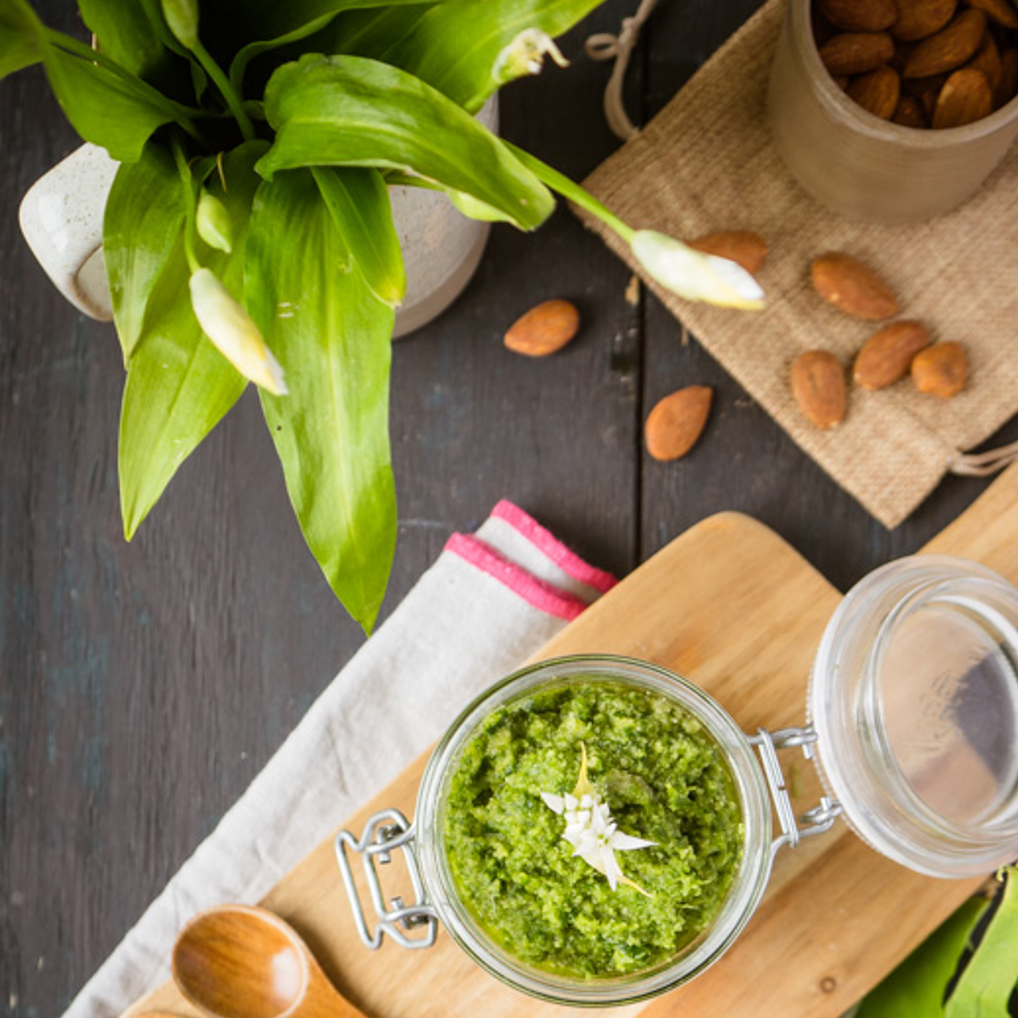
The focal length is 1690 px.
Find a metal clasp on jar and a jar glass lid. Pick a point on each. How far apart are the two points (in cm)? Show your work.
Metal clasp on jar: pixel (395, 908), depth: about 39.4 cm
Jar glass lid: pixel (944, 714), depth: about 41.2 cm
Offset across the image: about 13.9 cm
Depth offset = 41.2 - 39.4 = 1.8 cm
Distance = sqrt(offset across the image^2 + depth offset^2) = sqrt(13.9^2 + 1.8^2) = 14.0 cm
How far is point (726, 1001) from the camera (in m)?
0.401
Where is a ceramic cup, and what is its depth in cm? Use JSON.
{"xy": [89, 187], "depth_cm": 35.3}
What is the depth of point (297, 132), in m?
0.305
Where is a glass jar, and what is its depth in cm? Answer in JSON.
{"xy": [873, 745], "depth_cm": 38.4}
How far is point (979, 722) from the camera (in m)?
0.413
